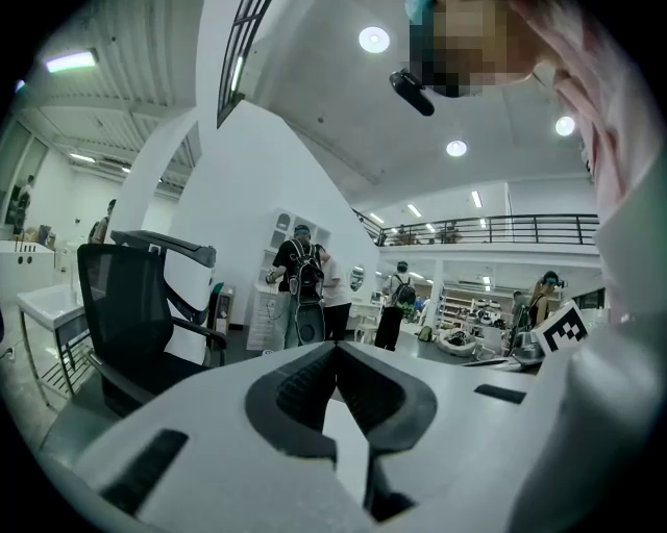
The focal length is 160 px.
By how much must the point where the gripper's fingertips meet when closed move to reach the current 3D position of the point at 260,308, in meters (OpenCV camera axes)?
(-0.838, 0.442, 1.558)

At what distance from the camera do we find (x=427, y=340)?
354.8 cm

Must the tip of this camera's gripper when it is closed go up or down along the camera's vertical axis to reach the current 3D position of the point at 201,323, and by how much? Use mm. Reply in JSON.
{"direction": "down", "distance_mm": 318}

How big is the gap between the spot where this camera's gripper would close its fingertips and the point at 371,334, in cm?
294.4

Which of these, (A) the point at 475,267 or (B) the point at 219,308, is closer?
(B) the point at 219,308

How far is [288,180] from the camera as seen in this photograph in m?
2.285

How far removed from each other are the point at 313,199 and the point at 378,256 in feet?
6.950

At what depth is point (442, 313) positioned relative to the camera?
4123 millimetres

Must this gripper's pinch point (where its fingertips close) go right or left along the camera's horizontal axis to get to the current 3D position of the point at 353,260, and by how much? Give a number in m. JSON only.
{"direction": "right", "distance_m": 0.429}

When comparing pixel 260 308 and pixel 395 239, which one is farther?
pixel 395 239

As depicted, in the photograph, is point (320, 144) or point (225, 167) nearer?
point (225, 167)

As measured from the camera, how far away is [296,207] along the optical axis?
2.408 metres

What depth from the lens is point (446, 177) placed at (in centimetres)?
433.0

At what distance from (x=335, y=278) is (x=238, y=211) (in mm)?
1610

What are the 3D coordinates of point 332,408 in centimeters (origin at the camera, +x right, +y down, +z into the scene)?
(0.1, 45.2, 39.2)

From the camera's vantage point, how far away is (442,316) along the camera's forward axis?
4.046 metres

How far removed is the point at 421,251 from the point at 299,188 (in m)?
4.020

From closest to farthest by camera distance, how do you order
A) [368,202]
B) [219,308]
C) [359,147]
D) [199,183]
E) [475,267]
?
[219,308], [199,183], [475,267], [359,147], [368,202]

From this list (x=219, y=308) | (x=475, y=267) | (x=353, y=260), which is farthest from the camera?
(x=475, y=267)

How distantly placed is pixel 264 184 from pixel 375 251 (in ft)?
8.990

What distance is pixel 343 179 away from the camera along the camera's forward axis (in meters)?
6.599

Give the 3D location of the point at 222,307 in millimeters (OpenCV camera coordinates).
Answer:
(-1099, 422, 1353)

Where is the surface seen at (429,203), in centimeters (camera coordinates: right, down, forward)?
(415.5, -265.8, 583.9)

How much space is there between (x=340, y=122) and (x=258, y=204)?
14.300ft

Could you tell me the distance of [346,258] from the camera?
3.095 metres

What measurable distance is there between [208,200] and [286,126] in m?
1.853

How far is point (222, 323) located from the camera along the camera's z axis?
1.349 meters
